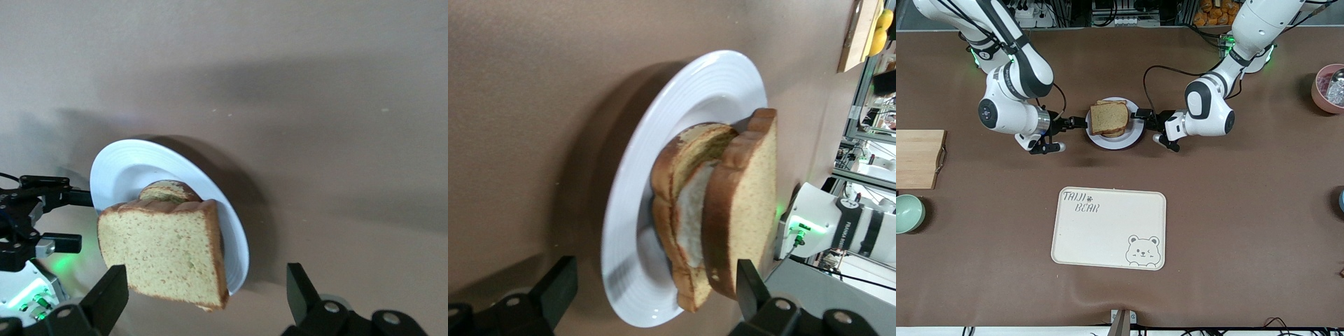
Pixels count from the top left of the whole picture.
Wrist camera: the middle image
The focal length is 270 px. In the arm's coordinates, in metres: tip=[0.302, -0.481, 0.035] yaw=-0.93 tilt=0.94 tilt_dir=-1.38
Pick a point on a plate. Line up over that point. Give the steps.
Plate: pixel (658, 140)
Going straight down, the gripper lands at: (638, 261)
Error right in the image ≈ 0.021 m
Error up in the image ≈ 0.077 m
Image right, in the arm's axes = (cos(yaw), sin(yaw)) = (cos(-0.93), sin(-0.93)) = (0.598, -0.802)
Image up, in the arm's axes = (-sin(yaw), cos(yaw)) = (0.802, 0.598)
Move = error right × image right + error up × image up = 0.021 × (0.598, -0.802) + 0.077 × (0.802, 0.598) = (0.074, 0.029) m
Target = tip + move = (0.302, -0.481) + (0.074, 0.029) = (0.376, -0.452) m
Length of the move = √(0.074² + 0.029²) = 0.079 m
Lined up already (within 0.02 m)? 0.079 ≥ 0.02, so no
